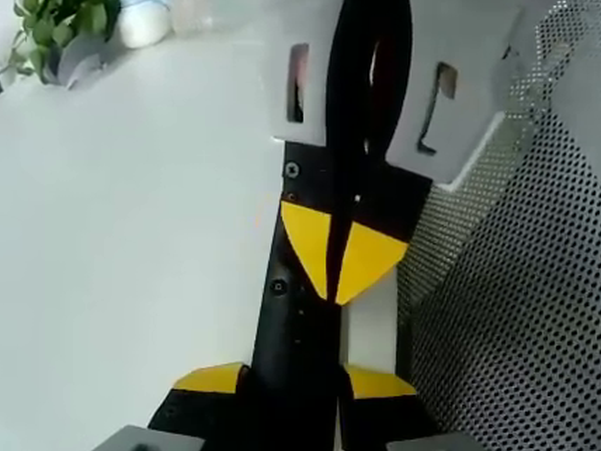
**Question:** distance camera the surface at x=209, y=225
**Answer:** Around 0.187 metres.

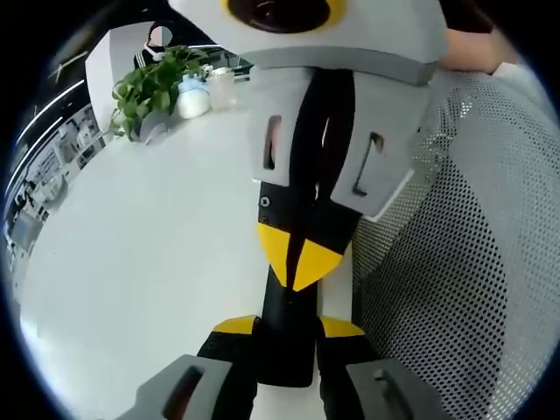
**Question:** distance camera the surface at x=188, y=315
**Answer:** Around 0.128 metres.

